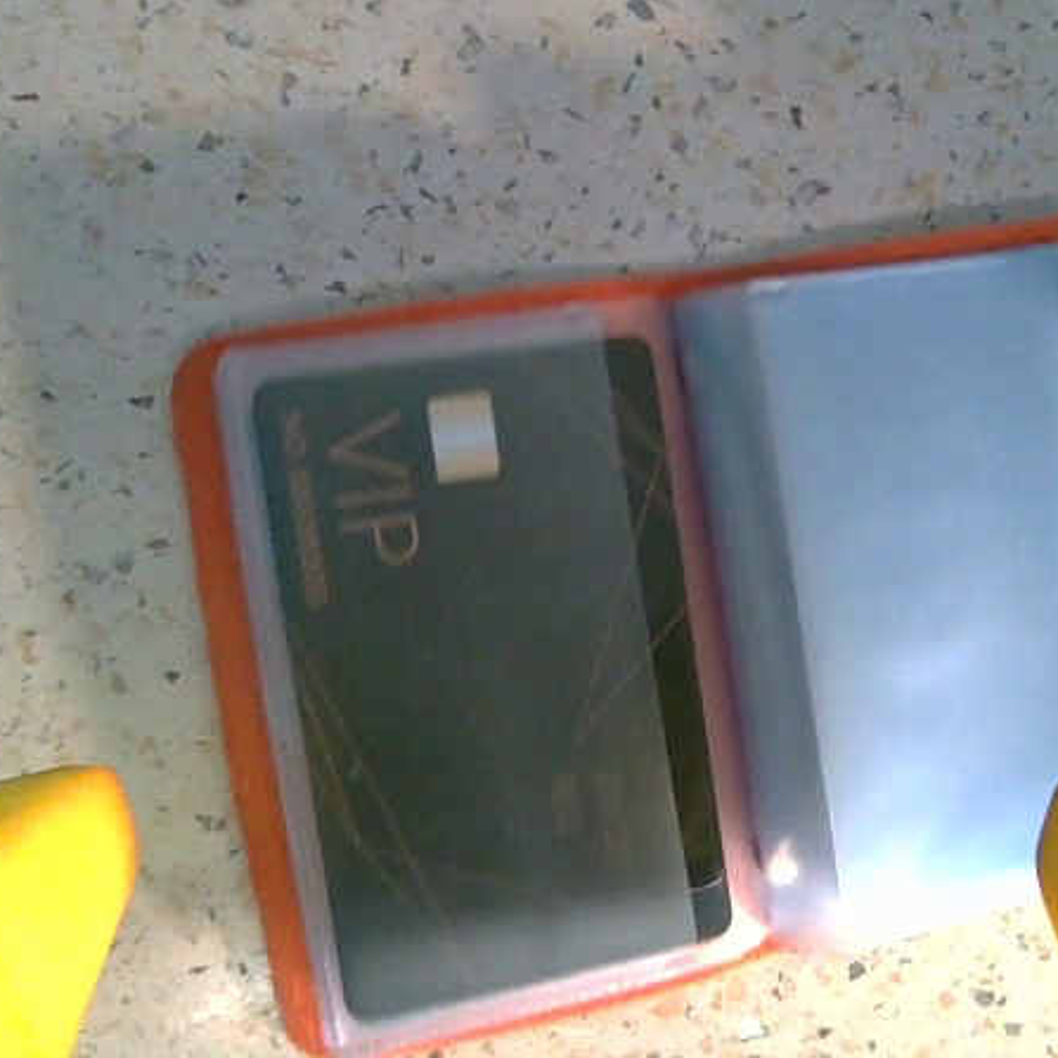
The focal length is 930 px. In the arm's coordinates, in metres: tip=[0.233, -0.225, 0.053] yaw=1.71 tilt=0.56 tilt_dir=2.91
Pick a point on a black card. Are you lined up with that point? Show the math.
Black card: at (488, 680)
Where the gripper would land: (532, 753)
Offset right in the image ~ -0.006 m
Offset up in the image ~ 0.010 m
Image right, in the arm's axes = (cos(yaw), sin(yaw)) = (cos(1.71), sin(1.71)) = (-0.139, 0.990)
Image up, in the arm's axes = (-sin(yaw), cos(yaw)) = (-0.990, -0.139)
Move = offset right * image right + offset up * image up = -0.006 * (-0.139, 0.990) + 0.010 * (-0.990, -0.139) = (-0.009, -0.007) m
New position = tip + move = (0.233, -0.225) + (-0.009, -0.007) = (0.224, -0.232) m
Length of the move = sqrt((-0.009)**2 + (-0.007)**2) = 0.011 m
Lined up (within 0.02 m)? 0.011 < 0.02, so yes
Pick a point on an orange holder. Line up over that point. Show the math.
Orange holder: at (929, 562)
Where the gripper would land: (532, 753)
Offset right in the image ~ 0.058 m
Offset up in the image ~ 0.025 m
Image right, in the arm's axes = (cos(yaw), sin(yaw)) = (cos(1.71), sin(1.71)) = (-0.139, 0.990)
Image up, in the arm's axes = (-sin(yaw), cos(yaw)) = (-0.990, -0.139)
Move = offset right * image right + offset up * image up = 0.058 * (-0.139, 0.990) + 0.025 * (-0.990, -0.139) = (-0.033, 0.054) m
New position = tip + move = (0.233, -0.225) + (-0.033, 0.054) = (0.200, -0.171) m
Length of the move = sqrt((-0.033)**2 + 0.054**2) = 0.063 m
Lined up before moving (within 0.02 m)? 0.063 >= 0.02, so no
